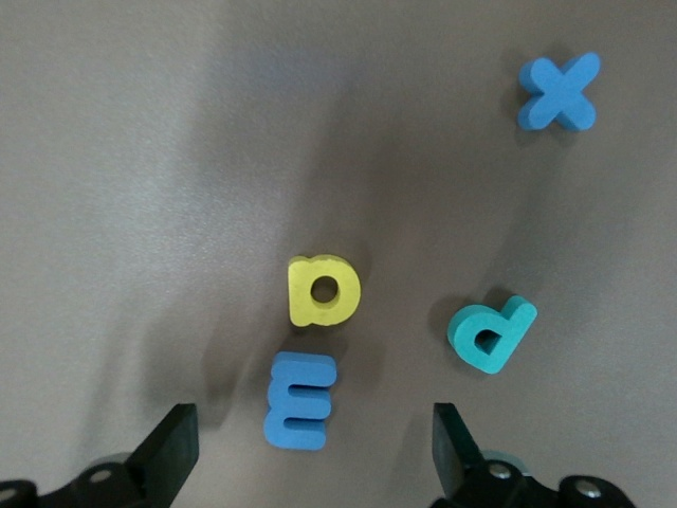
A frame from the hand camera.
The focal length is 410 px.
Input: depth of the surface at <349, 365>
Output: Around 6 inches.
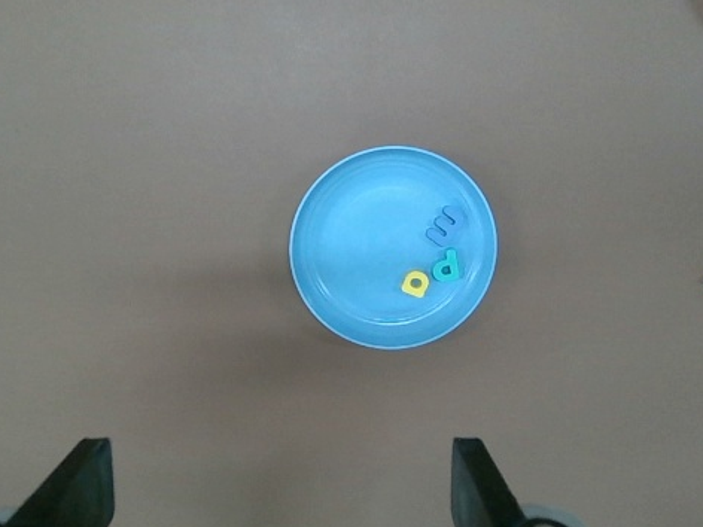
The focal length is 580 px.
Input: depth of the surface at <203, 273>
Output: Around 23 inches.
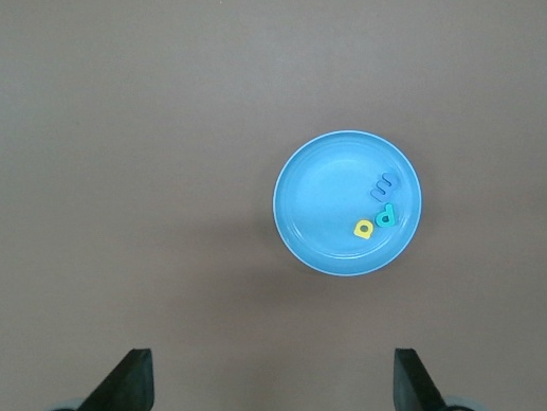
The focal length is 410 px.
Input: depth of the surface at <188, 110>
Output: Around 22 inches.
